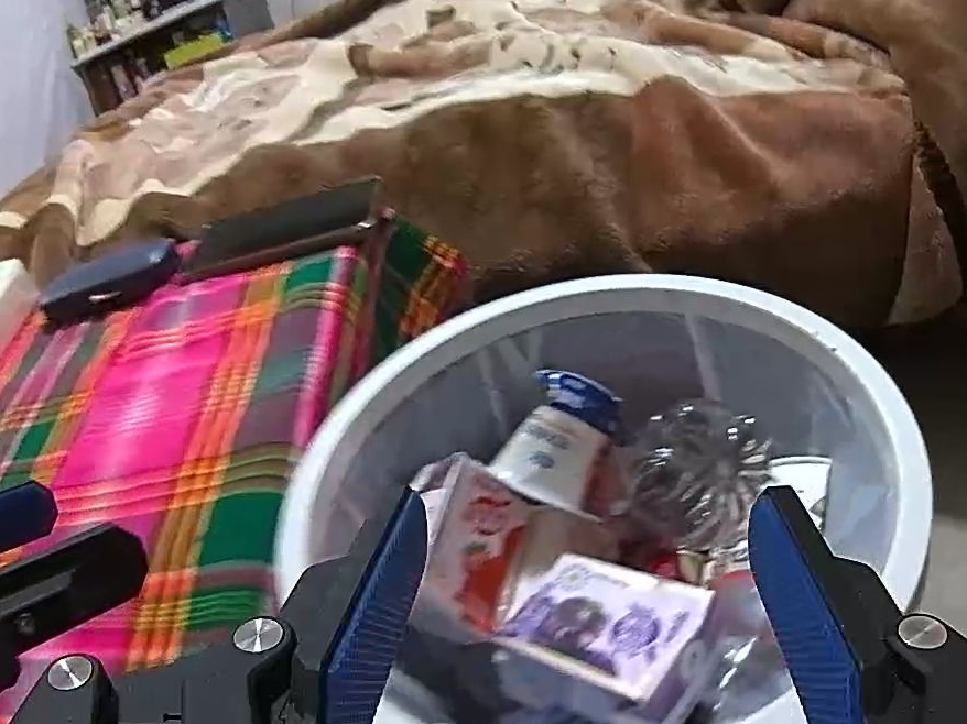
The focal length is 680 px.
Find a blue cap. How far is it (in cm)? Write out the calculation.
Position in the image: (575, 395)
Endpoints: (537, 375), (618, 418)
Apparent span = sqrt((618 - 537)^2 + (418 - 375)^2) = 92 px
Real span: about 4.2 cm
Distance from the camera = focal length * real span / apparent span = 680 * 4.2 / 92 = 31.0 cm
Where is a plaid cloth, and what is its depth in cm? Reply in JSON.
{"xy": [165, 420], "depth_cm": 31.1}
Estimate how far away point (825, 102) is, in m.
0.642
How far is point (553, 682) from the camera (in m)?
0.230
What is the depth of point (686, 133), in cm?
63.6
